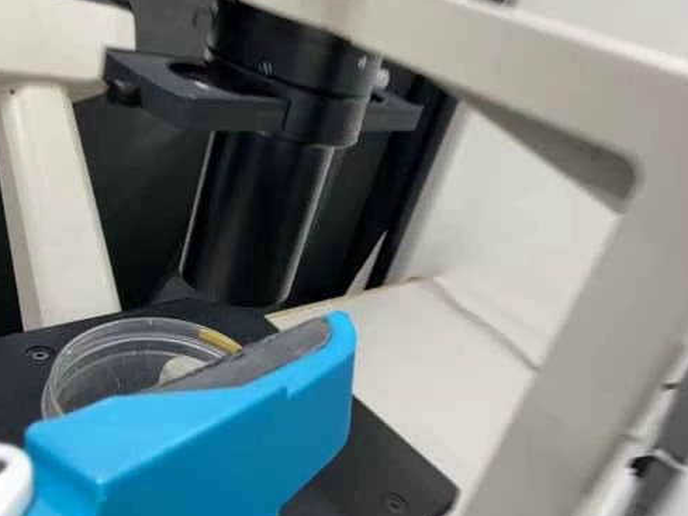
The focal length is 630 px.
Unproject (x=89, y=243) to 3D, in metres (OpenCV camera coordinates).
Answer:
(-0.143, -0.008, 0.356)

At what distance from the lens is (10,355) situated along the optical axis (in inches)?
11.45

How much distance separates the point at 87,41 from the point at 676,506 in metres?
0.388

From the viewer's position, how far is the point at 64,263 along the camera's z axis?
0.342 metres

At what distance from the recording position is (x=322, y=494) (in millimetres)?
276

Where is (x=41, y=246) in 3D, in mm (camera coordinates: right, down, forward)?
(-160, -6, 336)

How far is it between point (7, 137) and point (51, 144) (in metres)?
0.022

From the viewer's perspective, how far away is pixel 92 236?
358 mm

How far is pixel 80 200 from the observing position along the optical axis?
360 millimetres

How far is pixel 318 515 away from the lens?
0.866 ft

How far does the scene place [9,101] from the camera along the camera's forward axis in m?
0.355

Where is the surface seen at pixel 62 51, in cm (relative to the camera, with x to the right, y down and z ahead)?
(-16.8, -12.3, 37.7)

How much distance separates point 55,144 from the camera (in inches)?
14.16

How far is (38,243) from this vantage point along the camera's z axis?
0.335 m
